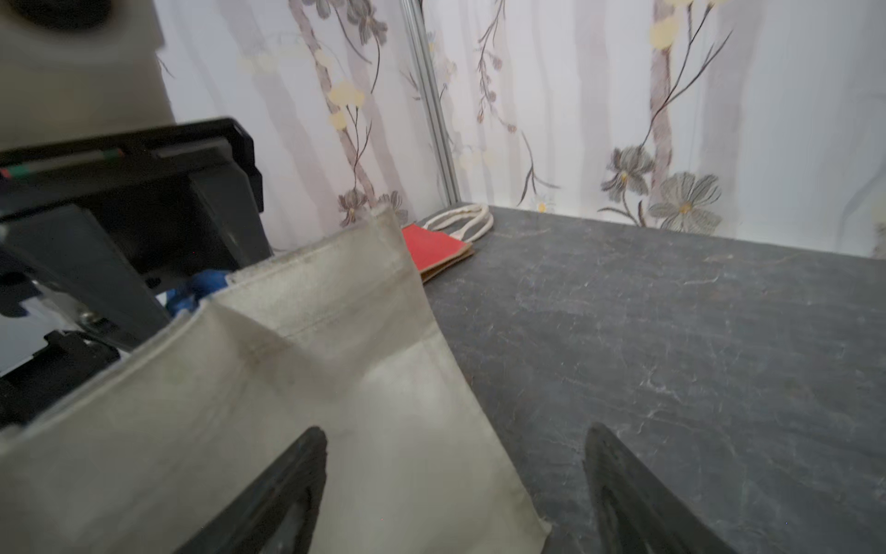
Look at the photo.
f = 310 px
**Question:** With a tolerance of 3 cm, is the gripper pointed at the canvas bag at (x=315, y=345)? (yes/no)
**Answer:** no

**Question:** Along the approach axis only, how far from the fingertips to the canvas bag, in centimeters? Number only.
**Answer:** 3.2

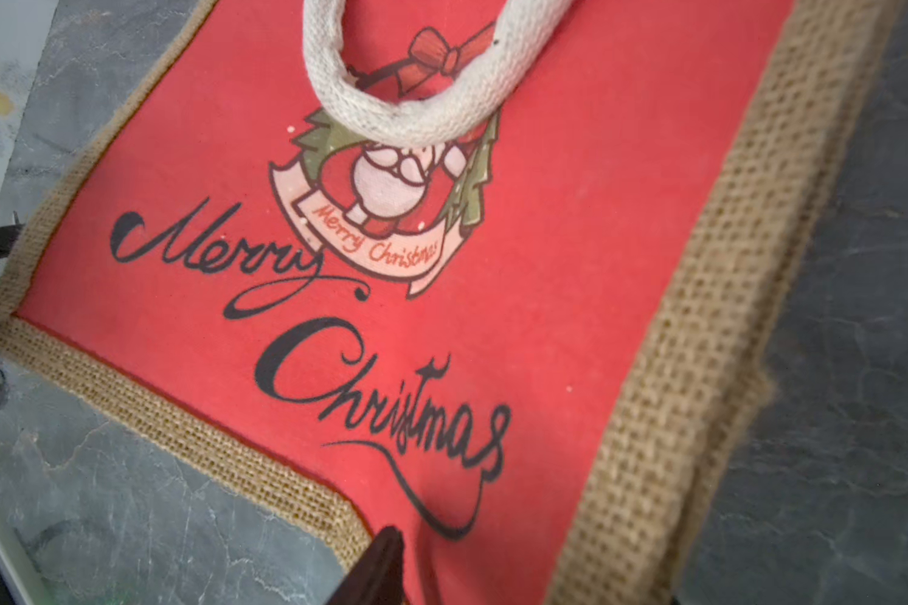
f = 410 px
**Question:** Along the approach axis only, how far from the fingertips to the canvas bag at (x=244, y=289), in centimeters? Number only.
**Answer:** 6.8

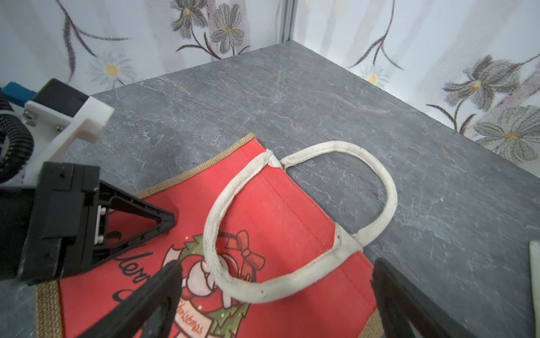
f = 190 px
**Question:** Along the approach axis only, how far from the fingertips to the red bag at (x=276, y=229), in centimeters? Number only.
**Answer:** 10.5

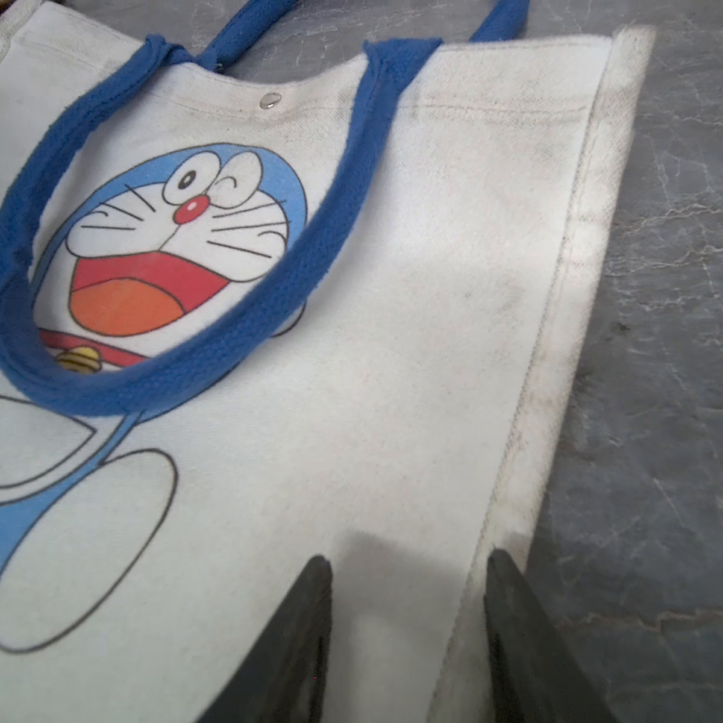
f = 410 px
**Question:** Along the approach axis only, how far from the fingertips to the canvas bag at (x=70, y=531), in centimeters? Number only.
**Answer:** 1.6

